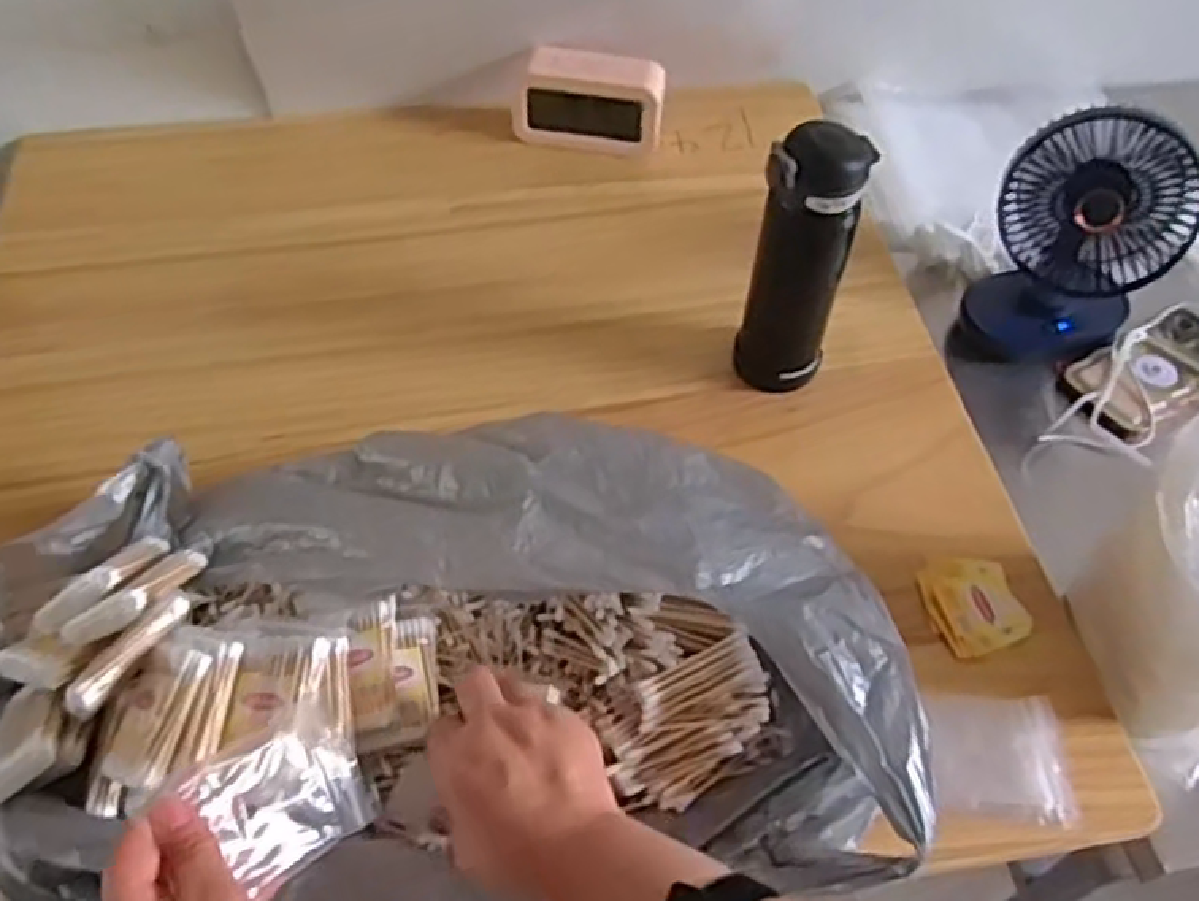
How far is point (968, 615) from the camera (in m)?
0.69
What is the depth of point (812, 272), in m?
0.70
